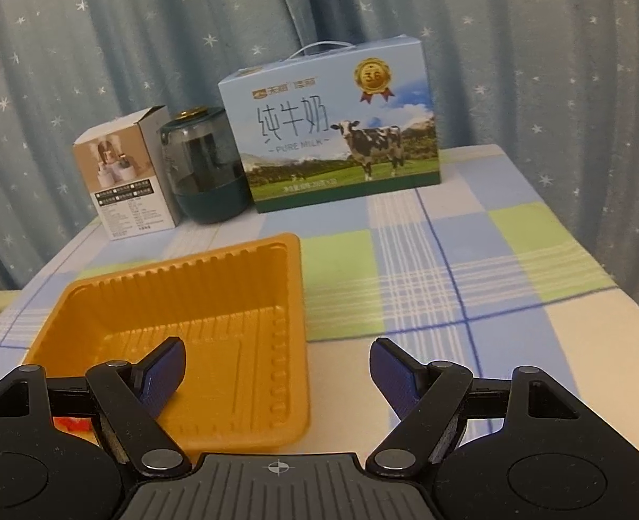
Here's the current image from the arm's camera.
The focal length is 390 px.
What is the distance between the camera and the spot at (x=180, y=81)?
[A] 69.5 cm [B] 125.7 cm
A
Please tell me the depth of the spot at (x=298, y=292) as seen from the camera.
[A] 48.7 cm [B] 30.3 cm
B
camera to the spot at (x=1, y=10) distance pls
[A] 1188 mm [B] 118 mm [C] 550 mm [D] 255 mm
C
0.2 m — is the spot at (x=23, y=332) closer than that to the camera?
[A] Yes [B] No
B
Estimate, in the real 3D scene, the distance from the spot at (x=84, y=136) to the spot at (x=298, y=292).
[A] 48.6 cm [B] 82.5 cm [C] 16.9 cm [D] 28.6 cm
A
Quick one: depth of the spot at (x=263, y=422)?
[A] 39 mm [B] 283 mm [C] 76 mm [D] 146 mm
B
